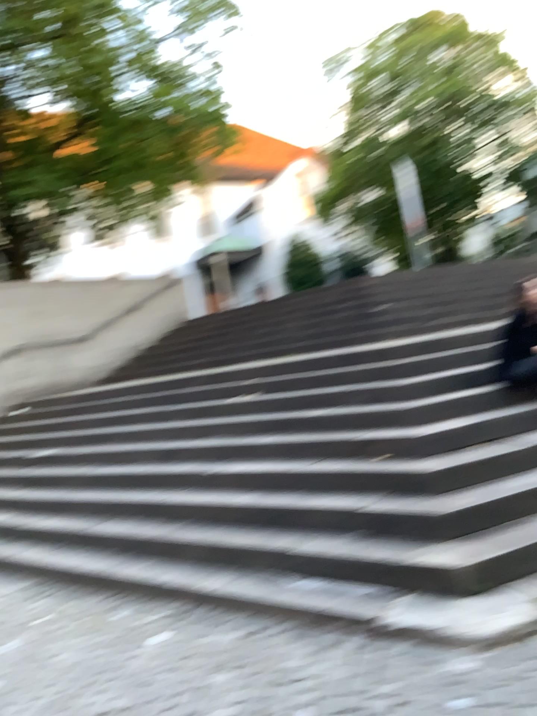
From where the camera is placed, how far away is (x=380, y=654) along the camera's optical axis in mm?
2617

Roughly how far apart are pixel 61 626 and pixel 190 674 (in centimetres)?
121

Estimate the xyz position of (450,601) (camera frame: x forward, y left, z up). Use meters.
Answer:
(2.83, -0.86, -1.18)

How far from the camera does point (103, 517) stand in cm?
487

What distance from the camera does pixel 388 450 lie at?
4.13 m

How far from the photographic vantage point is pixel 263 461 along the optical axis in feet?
15.1

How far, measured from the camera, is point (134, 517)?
4.74m

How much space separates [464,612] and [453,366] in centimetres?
254

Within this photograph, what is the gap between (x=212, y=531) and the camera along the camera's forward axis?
165 inches

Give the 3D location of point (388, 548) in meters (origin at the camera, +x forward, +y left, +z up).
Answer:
(3.25, -0.66, -1.07)

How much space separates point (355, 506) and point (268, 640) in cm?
101

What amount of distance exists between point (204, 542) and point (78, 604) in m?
0.88

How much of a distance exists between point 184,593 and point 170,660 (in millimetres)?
715

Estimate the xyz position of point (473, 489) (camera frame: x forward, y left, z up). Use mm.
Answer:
(3451, -1178, -798)

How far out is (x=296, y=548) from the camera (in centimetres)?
362

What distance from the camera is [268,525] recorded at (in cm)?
394

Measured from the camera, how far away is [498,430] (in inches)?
159
